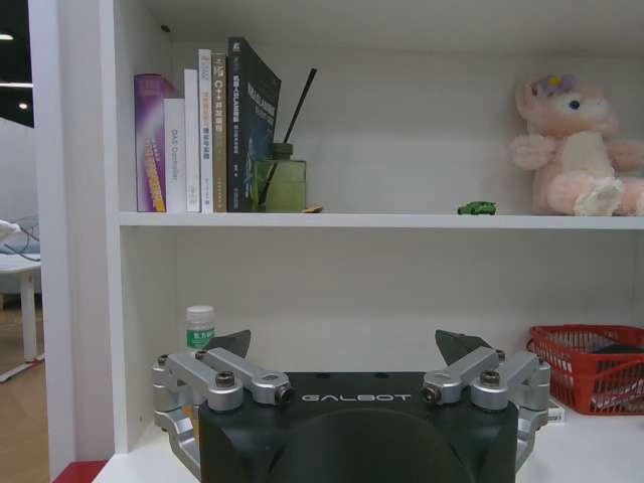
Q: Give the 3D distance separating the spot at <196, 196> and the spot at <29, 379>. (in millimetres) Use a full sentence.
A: The straight-line distance between the spot at <196, 196> and the spot at <29, 379> is 2743 mm.
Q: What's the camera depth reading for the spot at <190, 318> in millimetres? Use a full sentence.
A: By my estimate, the spot at <190, 318> is 563 mm from the camera.
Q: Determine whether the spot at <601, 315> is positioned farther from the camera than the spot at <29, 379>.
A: no
